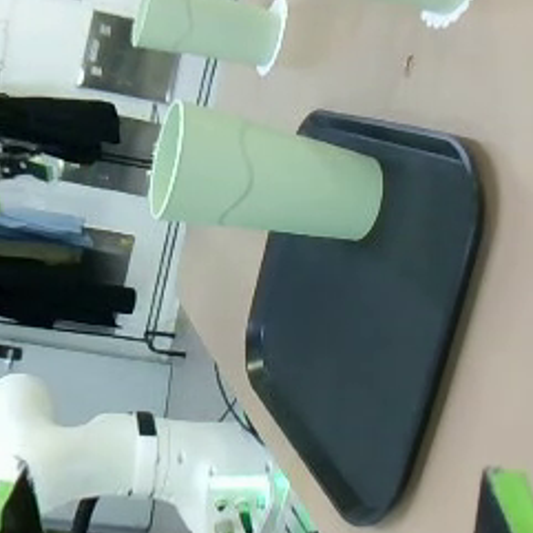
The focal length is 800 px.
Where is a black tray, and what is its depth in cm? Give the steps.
Position in the image: (350, 337)
Edge pixels: (310, 469), (406, 127)
Span in pixels = √((406 - 310)² + (469 - 127)²) = 355 px
Physical span ≈ 26.5 cm
Depth = focal length · physical span / span in pixels = 800 · 26.5 / 355 = 59.7 cm
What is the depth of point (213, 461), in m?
1.022
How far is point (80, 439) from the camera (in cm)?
97.1
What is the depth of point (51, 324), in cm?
422.9
